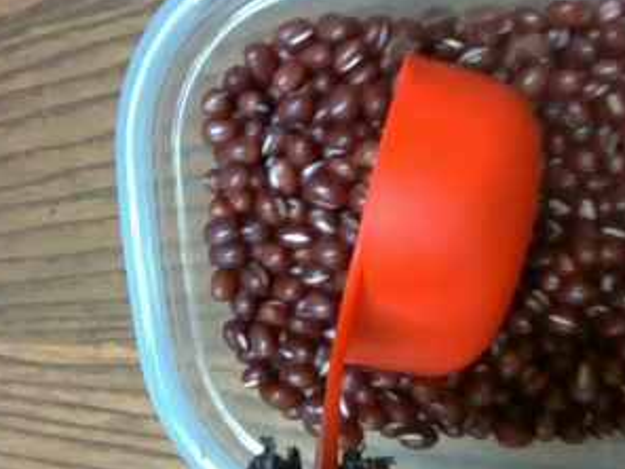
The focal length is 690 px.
Please tell me the depth of the surface at (22, 415) as seen from the camera. Measure in centimeters.

24.8cm

how far apart the surface at (250, 269) and the surface at (524, 60)
Measure in centimeters.

7.4cm

what is distance of the surface at (474, 104) to the camera
Measure in centimeters.

12.3cm

Quick one: the surface at (117, 203) nearer the lens than the surface at (524, 60)? (yes/no)

no

How far off is the surface at (250, 269) from whoever took this picture (centimeters)?

14.5cm

